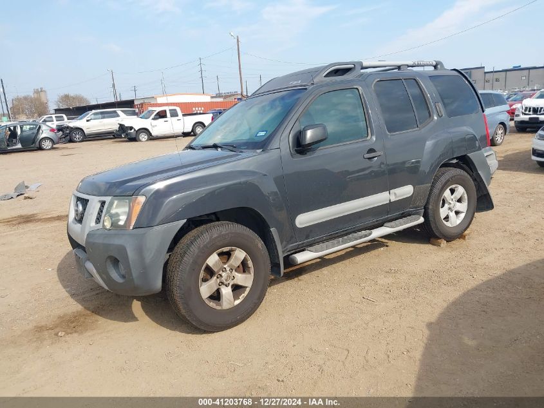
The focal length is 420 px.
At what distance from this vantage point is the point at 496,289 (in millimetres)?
3859

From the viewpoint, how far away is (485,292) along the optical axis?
3.82 metres

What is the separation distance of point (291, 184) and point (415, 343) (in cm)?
160

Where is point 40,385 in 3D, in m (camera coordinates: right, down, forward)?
(-1.57, 1.24, 2.88)

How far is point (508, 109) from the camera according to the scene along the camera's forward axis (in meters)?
13.2

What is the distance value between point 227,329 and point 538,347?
228 centimetres

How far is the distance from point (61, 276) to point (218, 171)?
263 cm

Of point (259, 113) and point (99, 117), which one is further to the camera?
point (99, 117)

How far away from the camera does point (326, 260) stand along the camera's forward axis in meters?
4.79

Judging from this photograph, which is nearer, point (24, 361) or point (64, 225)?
point (24, 361)

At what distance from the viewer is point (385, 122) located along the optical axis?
14.4ft

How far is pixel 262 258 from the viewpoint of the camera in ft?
11.6

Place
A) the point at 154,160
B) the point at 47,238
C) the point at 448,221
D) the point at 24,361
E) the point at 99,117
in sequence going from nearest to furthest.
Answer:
the point at 24,361 → the point at 154,160 → the point at 448,221 → the point at 47,238 → the point at 99,117

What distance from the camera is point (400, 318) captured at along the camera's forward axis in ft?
11.4

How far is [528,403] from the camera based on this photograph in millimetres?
2457

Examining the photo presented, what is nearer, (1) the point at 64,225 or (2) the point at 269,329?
(2) the point at 269,329

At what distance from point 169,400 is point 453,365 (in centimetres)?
187

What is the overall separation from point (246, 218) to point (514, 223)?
12.9 feet

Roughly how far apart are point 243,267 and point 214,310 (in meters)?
0.43

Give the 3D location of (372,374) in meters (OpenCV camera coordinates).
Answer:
(0.66, 1.13, 2.80)

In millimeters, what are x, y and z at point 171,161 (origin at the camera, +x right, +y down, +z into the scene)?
(-917, -388, 3867)

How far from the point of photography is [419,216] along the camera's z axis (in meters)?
4.68

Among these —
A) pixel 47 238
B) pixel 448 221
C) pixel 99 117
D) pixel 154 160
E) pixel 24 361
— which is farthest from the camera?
pixel 99 117
